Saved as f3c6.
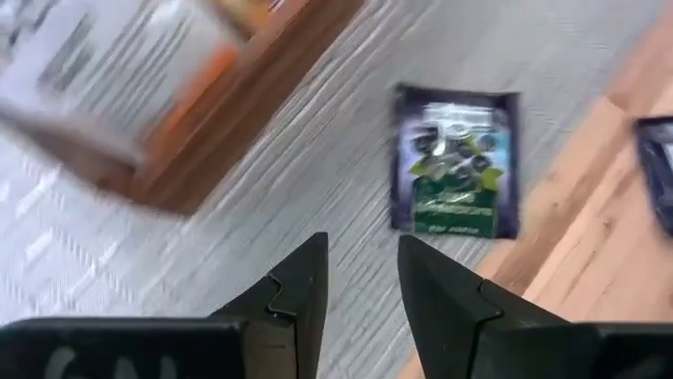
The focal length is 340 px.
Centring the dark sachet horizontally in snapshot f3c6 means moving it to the left.
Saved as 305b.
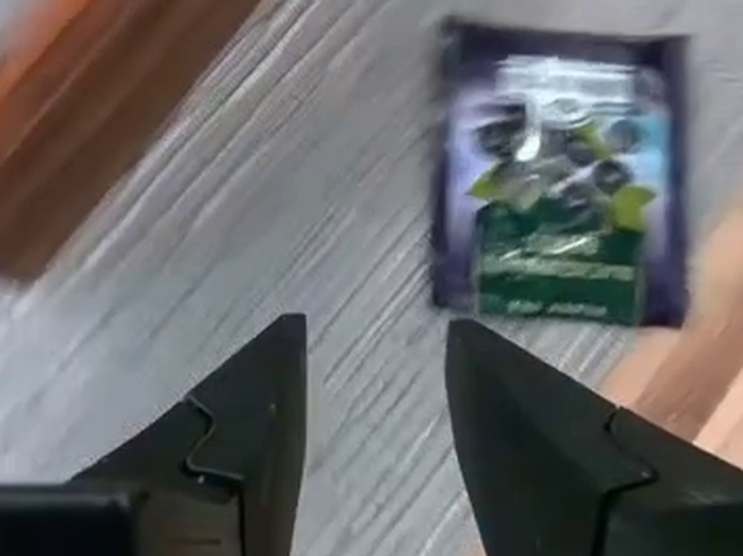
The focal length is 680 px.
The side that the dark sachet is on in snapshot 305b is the right.
